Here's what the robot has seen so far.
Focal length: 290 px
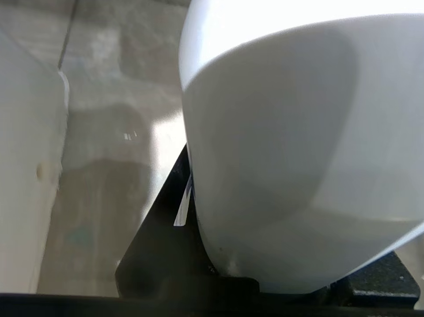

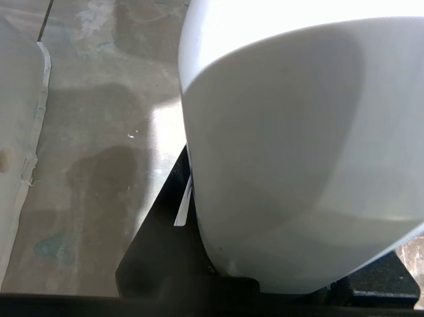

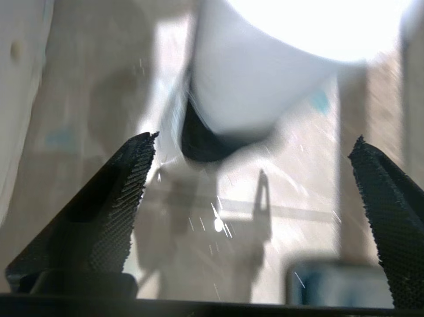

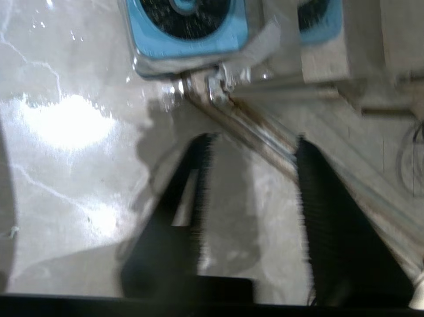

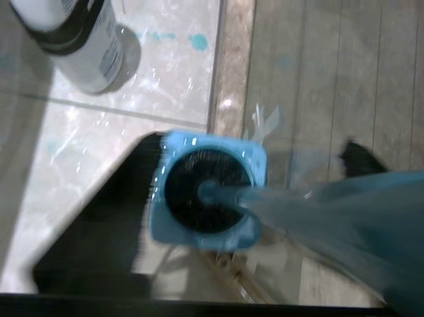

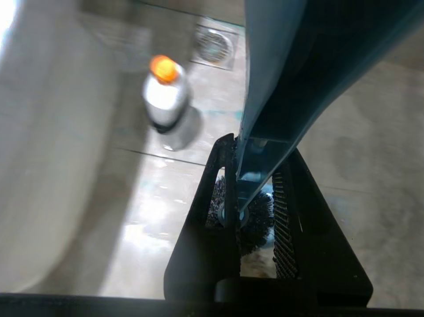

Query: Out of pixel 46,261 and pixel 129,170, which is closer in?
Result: Pixel 46,261
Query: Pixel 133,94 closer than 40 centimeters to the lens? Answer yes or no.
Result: No
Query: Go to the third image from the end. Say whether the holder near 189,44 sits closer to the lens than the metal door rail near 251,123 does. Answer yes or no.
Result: Yes
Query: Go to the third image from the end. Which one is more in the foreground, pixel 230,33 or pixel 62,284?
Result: Pixel 230,33
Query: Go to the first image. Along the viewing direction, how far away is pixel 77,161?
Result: 32.1 centimeters
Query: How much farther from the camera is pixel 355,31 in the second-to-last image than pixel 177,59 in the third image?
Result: 16.2 centimeters
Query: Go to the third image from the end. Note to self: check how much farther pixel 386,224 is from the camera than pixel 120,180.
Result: 11.4 centimeters
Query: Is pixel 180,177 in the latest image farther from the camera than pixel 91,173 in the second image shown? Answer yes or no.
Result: Yes
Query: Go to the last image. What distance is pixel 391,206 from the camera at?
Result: 58.5 centimeters
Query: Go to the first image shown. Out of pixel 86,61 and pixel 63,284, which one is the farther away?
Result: Pixel 86,61
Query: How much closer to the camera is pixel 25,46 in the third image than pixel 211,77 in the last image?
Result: 41.6 centimeters
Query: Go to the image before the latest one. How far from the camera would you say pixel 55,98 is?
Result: 39.9 centimeters
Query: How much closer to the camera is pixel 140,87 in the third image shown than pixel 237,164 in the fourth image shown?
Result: 17.5 centimeters
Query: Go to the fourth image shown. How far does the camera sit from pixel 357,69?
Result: 16.2 centimeters
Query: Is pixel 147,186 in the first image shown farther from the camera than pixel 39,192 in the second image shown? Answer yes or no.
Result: Yes
